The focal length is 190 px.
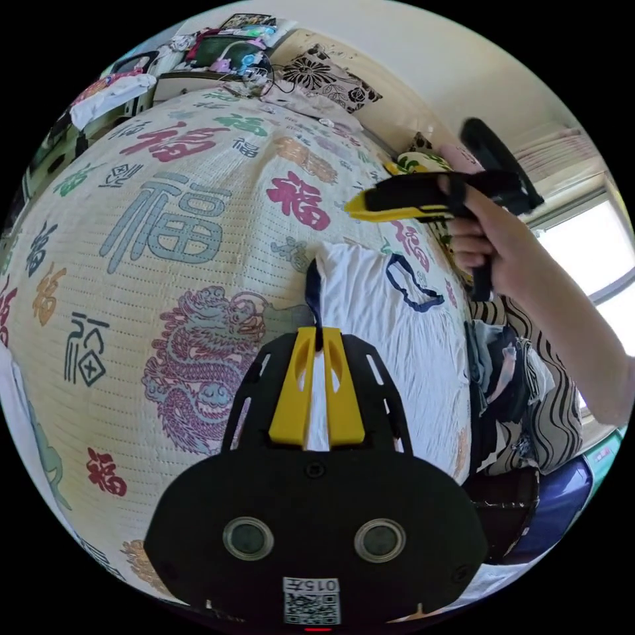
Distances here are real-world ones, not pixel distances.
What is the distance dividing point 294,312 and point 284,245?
0.271ft

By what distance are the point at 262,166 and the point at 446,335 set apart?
507 millimetres

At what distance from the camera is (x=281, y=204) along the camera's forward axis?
217mm

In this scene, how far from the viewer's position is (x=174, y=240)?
0.447 ft

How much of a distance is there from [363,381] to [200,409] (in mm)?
124

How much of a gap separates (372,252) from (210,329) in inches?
10.15

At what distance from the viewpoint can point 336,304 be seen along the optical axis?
0.217 m

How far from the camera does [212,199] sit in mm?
167

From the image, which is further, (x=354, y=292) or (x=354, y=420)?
(x=354, y=292)

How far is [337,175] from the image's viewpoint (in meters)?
0.339

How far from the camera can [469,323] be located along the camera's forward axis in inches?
23.09

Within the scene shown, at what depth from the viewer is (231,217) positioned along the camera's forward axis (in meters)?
0.175

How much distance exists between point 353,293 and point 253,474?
223 millimetres

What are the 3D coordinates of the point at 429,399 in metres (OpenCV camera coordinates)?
(0.197, 0.136, 0.279)

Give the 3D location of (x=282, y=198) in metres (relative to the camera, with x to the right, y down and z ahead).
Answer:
(-0.051, -0.173, 0.220)

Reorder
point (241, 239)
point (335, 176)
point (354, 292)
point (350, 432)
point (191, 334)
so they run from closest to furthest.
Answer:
point (350, 432), point (191, 334), point (241, 239), point (354, 292), point (335, 176)

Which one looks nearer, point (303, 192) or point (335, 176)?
point (303, 192)

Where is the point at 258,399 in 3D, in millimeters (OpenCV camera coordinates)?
(-25, 32, 72)

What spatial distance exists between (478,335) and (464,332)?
66 mm

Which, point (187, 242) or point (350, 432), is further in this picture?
point (187, 242)

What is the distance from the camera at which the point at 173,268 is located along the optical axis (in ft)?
0.432

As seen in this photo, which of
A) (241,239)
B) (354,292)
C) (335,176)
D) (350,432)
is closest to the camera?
(350,432)

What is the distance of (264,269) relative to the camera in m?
0.180
